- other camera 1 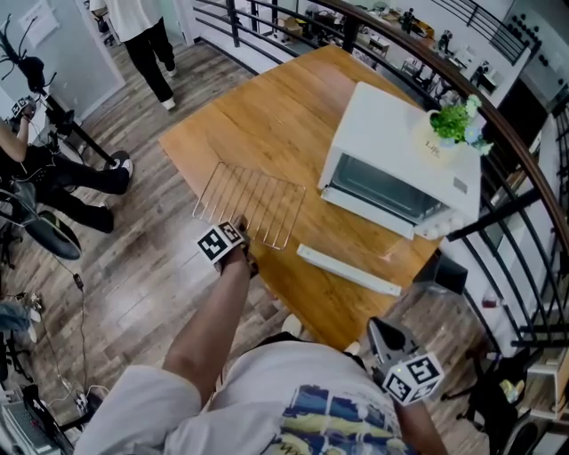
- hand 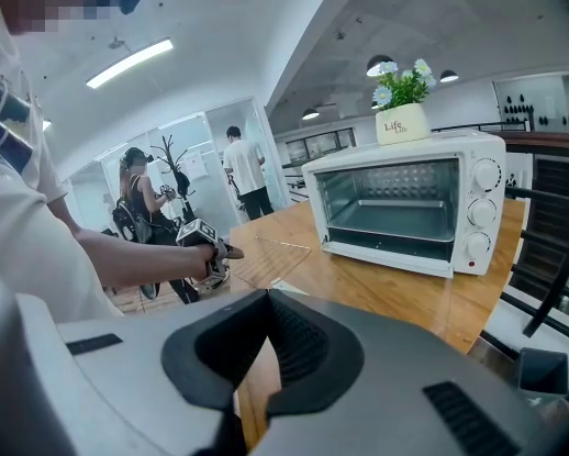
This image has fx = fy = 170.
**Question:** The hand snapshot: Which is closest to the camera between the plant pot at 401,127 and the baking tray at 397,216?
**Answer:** plant pot

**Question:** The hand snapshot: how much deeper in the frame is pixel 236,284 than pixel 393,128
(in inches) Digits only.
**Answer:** 7.7

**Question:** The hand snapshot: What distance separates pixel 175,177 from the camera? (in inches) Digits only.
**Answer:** 59.6

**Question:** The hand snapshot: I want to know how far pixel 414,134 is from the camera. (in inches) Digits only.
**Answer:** 10.4

